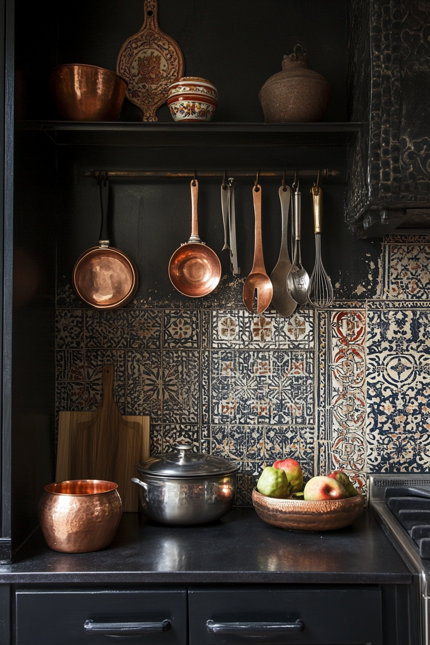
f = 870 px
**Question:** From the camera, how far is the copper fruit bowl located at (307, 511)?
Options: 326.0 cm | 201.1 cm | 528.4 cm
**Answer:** 201.1 cm

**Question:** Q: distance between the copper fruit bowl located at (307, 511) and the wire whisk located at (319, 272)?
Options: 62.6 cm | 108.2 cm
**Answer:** 62.6 cm

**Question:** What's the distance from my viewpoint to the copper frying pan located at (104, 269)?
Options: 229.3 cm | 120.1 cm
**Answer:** 229.3 cm

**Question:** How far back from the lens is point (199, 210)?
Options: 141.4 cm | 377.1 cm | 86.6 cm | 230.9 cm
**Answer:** 230.9 cm

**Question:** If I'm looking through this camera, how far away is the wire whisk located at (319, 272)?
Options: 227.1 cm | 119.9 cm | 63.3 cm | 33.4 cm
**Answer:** 227.1 cm

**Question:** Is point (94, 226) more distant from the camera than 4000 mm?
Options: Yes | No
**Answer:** No

